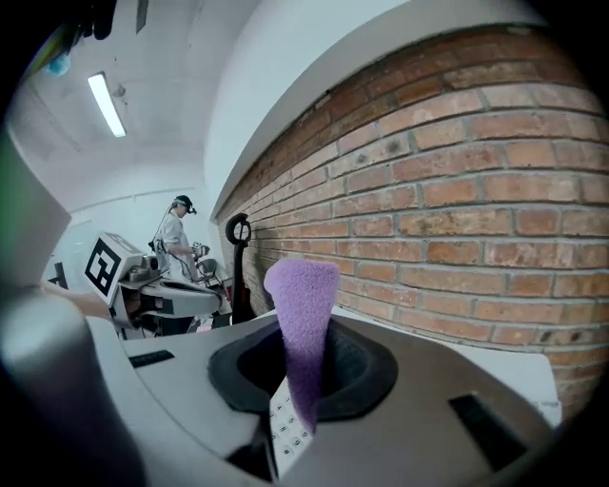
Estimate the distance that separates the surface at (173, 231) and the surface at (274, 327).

Close to 157.5 cm.

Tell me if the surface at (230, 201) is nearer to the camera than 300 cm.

yes

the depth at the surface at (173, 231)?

I'd estimate 106.5 cm.

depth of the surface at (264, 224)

82.6 cm from the camera.

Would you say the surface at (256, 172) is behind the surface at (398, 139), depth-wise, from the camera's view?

yes

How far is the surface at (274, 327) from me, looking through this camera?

7.6 cm from the camera.

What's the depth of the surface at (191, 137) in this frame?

Approximately 196.9 cm.

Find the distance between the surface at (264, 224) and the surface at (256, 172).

I'd say 32.6 cm.

